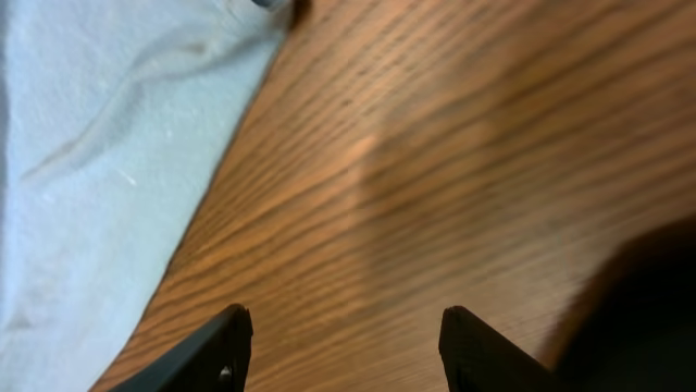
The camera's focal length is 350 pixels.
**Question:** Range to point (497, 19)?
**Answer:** about 12.3 cm

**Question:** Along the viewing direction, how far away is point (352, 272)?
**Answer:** about 17.4 cm

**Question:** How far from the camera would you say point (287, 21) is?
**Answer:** about 14.3 cm

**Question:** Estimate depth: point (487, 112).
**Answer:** about 13.3 cm

